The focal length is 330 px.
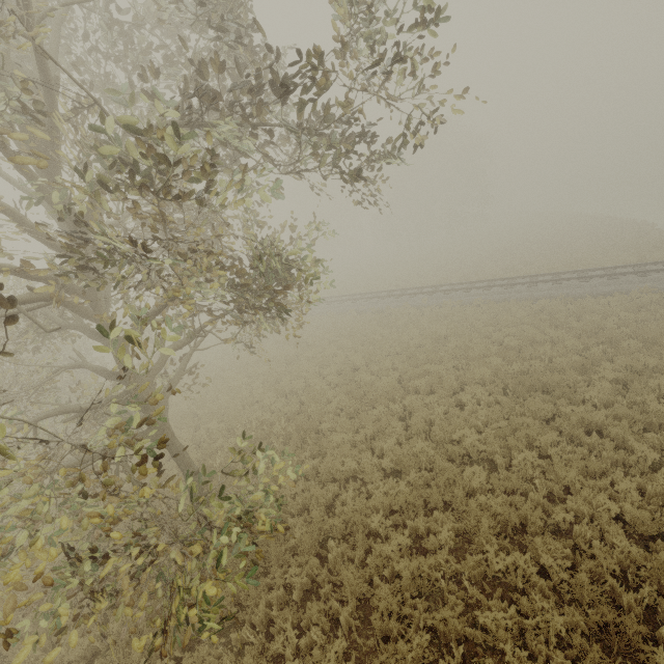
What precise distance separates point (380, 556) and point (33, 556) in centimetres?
588

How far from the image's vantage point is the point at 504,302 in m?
18.2

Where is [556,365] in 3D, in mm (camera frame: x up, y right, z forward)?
(-1197, 7971, 11781)

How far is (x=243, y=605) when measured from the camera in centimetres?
679

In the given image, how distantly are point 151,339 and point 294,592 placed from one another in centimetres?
1865

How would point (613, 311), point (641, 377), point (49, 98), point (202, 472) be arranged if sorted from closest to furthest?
point (202, 472) < point (49, 98) < point (641, 377) < point (613, 311)

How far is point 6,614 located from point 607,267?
25310 millimetres

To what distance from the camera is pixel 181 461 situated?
880 centimetres

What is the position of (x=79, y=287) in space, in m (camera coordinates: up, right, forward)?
(0.92, -5.25, 6.90)

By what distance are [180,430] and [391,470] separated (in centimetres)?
961

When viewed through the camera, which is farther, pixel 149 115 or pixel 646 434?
pixel 646 434

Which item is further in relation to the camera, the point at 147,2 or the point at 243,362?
the point at 243,362

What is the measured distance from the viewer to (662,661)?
447 centimetres

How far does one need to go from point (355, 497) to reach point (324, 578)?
2.25m

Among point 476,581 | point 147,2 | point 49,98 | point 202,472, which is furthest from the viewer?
point 147,2

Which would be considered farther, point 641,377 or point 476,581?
point 641,377

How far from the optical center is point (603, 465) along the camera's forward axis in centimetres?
776

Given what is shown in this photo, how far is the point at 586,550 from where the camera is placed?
578 centimetres

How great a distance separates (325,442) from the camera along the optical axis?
1045cm

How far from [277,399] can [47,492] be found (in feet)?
34.9

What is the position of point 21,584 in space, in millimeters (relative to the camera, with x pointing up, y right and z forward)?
(-2583, -3177, 3395)

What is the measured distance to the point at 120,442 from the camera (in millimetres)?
3316
